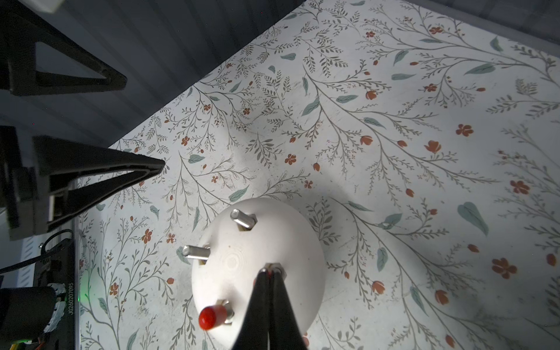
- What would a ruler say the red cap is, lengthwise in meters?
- 0.016m
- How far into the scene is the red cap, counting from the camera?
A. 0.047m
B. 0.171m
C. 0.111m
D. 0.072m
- C
